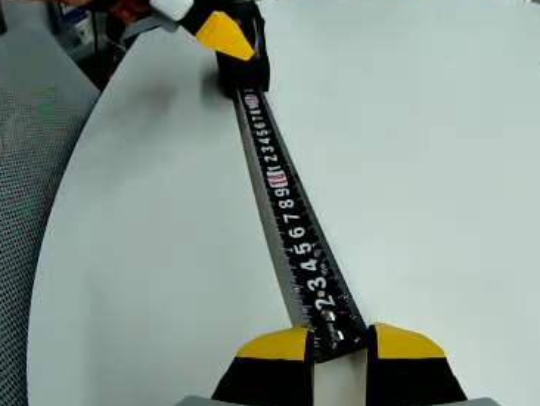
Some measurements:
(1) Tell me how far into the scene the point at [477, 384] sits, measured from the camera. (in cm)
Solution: 9.9 centimetres
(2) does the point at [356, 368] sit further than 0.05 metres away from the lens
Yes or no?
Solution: yes
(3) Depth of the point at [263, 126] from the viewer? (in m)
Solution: 0.225 metres
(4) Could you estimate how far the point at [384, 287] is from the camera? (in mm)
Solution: 141 millimetres
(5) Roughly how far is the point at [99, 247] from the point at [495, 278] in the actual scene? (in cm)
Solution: 23.8 centimetres
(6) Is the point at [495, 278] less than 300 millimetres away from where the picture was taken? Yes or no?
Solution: yes
